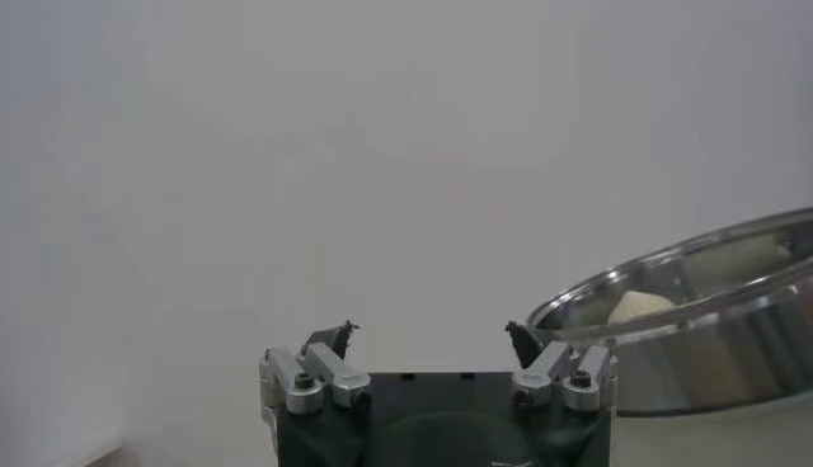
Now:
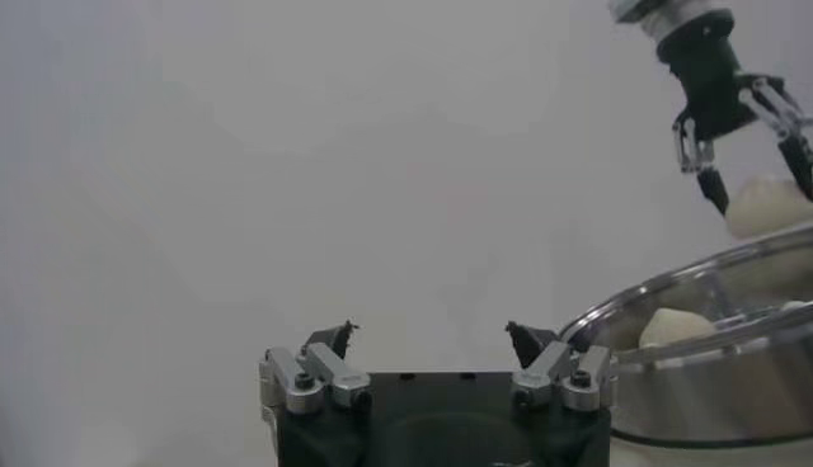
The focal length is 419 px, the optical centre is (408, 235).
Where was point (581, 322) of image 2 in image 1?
[553, 304]
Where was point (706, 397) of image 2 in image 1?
[661, 369]
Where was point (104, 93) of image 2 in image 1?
[80, 68]
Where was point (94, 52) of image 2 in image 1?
[68, 25]
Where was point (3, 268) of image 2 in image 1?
out of view
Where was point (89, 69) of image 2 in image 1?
[63, 42]
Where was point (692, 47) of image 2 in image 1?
moved
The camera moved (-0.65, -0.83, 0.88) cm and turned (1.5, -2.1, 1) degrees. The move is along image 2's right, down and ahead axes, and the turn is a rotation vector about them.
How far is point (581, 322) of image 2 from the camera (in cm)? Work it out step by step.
In image 1: (553, 304)
Lens distortion: small
Corrected for the turn = (553, 304) rotated by (-1.5, 2.1, -1) degrees = (572, 314)
Disparity in x = 572 - 581 = -9 px, too small to triangulate
Depth by eye ≈ 46.9 cm
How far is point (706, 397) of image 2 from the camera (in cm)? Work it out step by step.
In image 1: (661, 369)
Lens distortion: small
Corrected for the turn = (661, 369) rotated by (-1.5, 2.1, -1) degrees = (687, 380)
Disparity in x = 687 - 706 = -19 px
Pixels from centre = 687 - 408 = 279 px
Depth = (focal length · move right - pixels from centre · move ahead) / disparity = (419 · (-0.65) - 279 · 0.88) / (-19) = (-272.35 - 245.52) / (-19) = -517.87 / (-19) = 27.3 cm
